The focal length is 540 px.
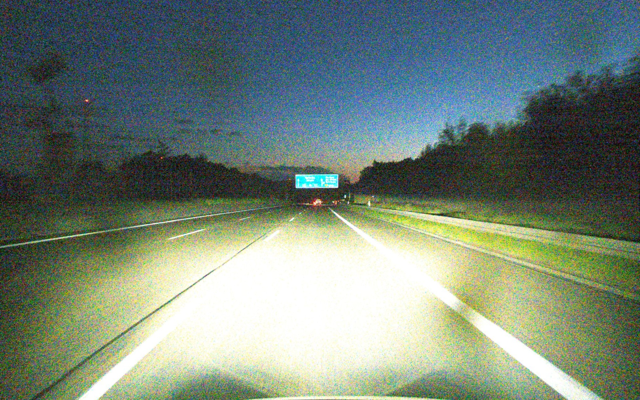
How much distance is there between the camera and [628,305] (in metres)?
8.18

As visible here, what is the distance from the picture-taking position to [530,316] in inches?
285

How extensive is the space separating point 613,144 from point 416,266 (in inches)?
287

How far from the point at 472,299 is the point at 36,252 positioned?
11206 mm

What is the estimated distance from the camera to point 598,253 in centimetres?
1133

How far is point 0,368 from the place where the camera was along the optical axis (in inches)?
188

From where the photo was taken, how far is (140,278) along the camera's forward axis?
1002 centimetres

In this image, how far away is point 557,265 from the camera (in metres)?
12.1

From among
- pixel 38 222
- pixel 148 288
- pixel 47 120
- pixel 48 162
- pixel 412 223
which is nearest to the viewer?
pixel 148 288

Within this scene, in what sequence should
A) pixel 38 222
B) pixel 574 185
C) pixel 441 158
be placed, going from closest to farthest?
pixel 574 185 → pixel 38 222 → pixel 441 158

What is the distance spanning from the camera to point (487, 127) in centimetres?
4251

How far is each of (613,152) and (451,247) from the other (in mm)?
5452

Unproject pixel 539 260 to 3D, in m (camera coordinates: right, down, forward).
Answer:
(5.19, 1.46, 13.02)

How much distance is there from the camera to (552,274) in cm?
1158

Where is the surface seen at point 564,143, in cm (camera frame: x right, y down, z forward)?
(813, -172, 1827)

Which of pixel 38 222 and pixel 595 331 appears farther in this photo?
pixel 38 222

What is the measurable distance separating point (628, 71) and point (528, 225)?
11.0m

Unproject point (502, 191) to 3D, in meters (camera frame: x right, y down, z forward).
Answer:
(8.04, -0.24, 24.40)

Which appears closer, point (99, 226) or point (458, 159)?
point (99, 226)

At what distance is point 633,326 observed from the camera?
6789 millimetres

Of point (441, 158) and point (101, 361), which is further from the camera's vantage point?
point (441, 158)

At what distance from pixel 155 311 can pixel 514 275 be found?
24.6 ft

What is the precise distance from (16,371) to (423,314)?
478 cm
